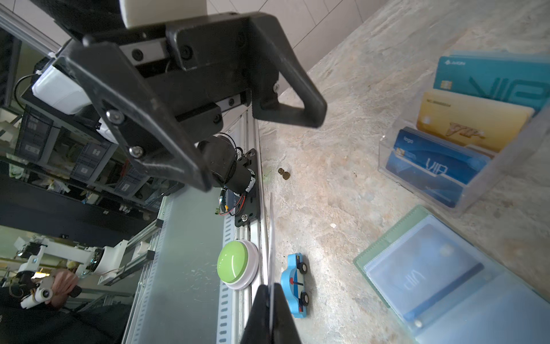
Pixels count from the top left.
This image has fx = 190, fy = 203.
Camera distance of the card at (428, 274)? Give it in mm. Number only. 198
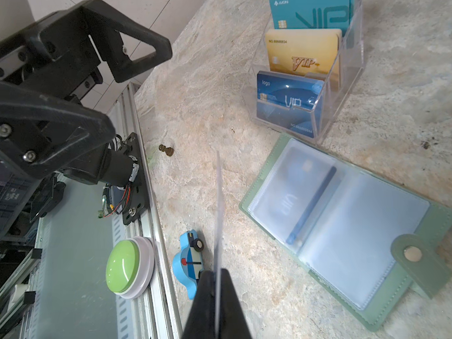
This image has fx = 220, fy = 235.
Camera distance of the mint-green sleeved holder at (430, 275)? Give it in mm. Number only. 149
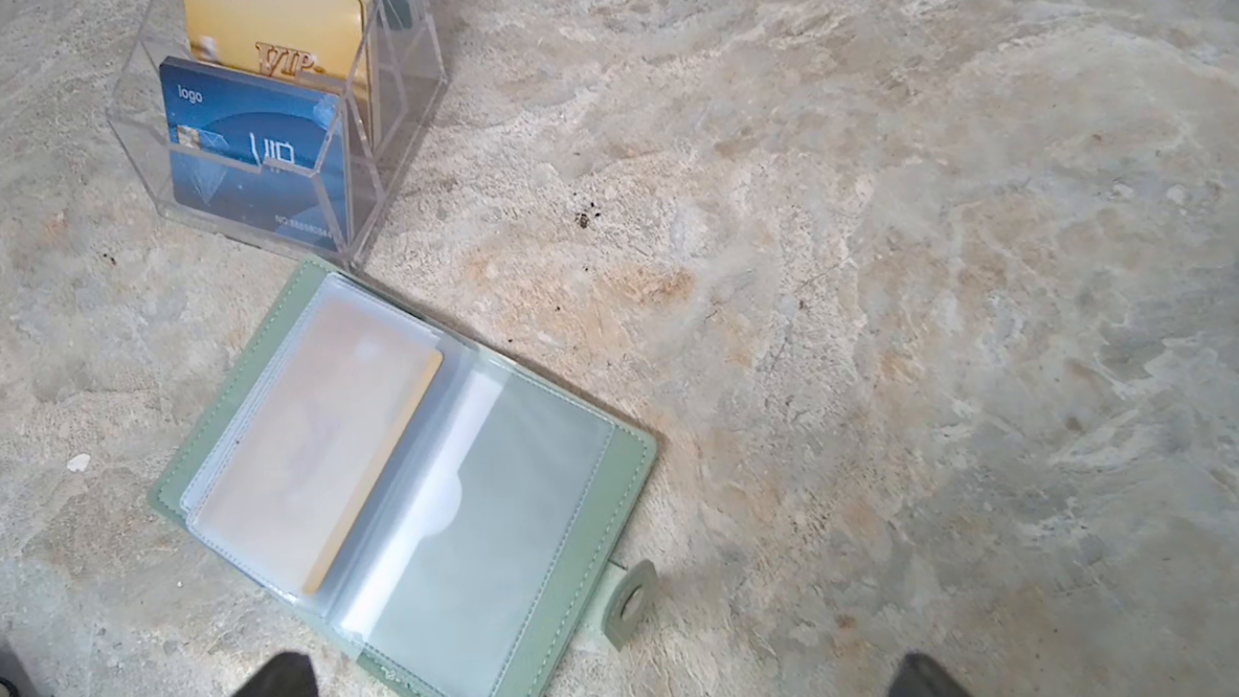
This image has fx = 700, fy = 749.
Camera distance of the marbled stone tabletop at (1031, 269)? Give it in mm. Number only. 245
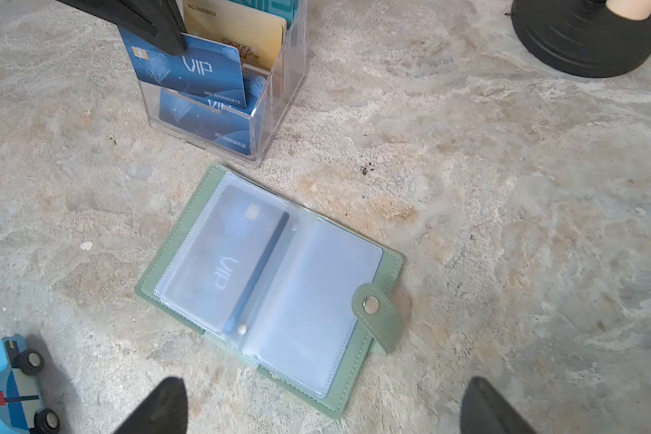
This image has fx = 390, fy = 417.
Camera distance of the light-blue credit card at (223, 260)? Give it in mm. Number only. 274
